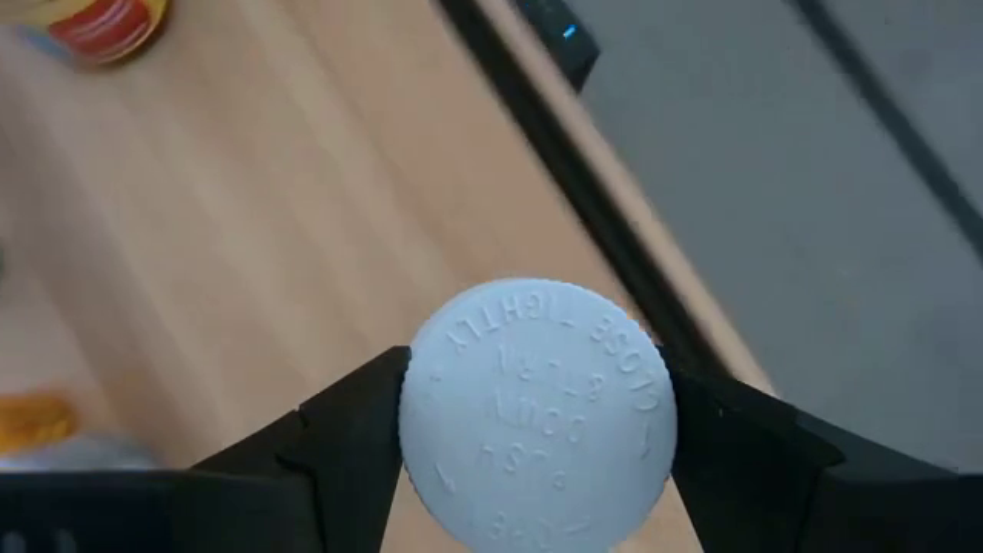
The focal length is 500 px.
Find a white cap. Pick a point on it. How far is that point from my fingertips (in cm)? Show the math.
Where the fingertips would meet: pixel (537, 365), depth ≈ 10.9 cm
White cap: pixel (538, 404), depth ≈ 8.4 cm
Ahead = object depth − fingertip depth = 8.4 − 10.9 = -2.5 cm
Right of the fingertips ≈ -0.2 cm
Down from the fingertips ≈ 0.3 cm
Distance = √(ahead² + right² + down²) = √((-2.5)² + (-0.2)² + 0.3²) = 2.5 cm
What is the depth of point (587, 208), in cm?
26.8
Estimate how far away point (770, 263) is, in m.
1.100
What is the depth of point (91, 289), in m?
0.279
